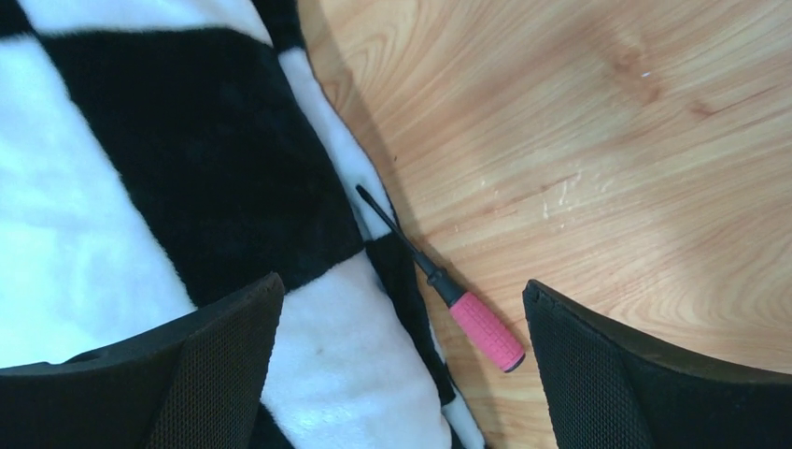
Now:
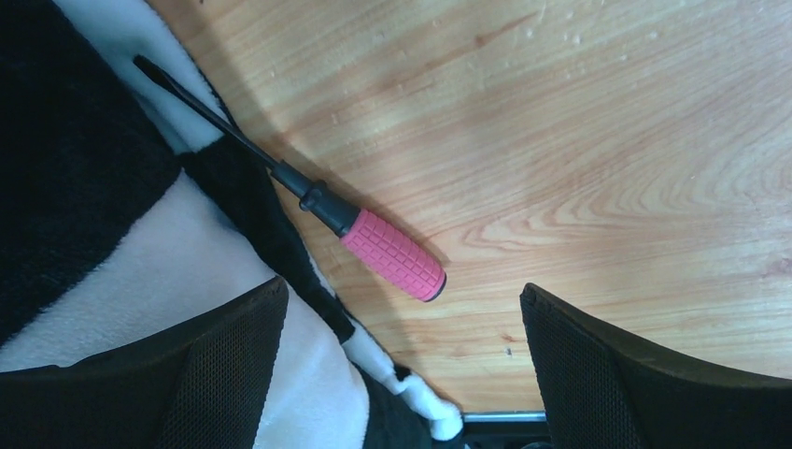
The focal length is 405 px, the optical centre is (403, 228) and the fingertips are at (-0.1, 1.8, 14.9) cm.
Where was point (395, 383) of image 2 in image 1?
out of view
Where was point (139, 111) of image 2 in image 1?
[351, 213]
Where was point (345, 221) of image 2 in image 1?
[453, 296]
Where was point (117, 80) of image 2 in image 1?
[345, 196]
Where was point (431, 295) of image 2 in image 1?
[509, 366]
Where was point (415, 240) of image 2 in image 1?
[504, 323]
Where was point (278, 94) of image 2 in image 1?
[426, 210]
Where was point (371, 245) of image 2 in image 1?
[468, 316]
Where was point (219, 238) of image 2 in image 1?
[374, 295]
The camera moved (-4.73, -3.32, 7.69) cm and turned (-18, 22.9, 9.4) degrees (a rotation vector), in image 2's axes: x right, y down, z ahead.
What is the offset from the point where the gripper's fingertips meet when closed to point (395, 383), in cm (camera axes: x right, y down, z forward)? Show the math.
Match in image 1: out of view, so can't triangulate
Depth by eye ≈ 27.1 cm
Right of the camera = (x - centre x) × depth / focal length = (395 - 403) × 27.1 / 405 = -0.5 cm
Down from the camera = (y - centre y) × depth / focal length = (383 - 228) × 27.1 / 405 = 10.4 cm
Offset = (right, down, depth) - fingertips = (-0.5, 10.4, 27.1) - (-0.1, 1.8, 14.9) = (-0.4, 8.6, 12.2) cm
Between the fingers? no
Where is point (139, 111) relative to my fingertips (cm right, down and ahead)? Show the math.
Match in image 1: (351, 213)
Lens distortion: small
Corrected for the turn = (351, 213) rotated by (18, -22.9, -9.4) degrees = (142, 92)
Shift in y = 92 - 111 = -19 px
Pixels from centre = 92 - 228 = -136 px
Depth = (focal length × move down - pixels from centre × move ahead) / shift = (405 × (-3.32) - (-136) × 7.69) / (-19) = (-1344.6 - (-1045.84)) / (-19) = -298.76 / (-19) = 15.7 cm
Right of the camera ≈ -10.4 cm
Down from the camera ≈ -4.6 cm
Offset = (right, down, depth) - fingertips = (-10.4, -4.6, 15.7) - (-0.1, 1.8, 14.9) = (-10.3, -6.4, 0.8) cm
Between the fingers? no
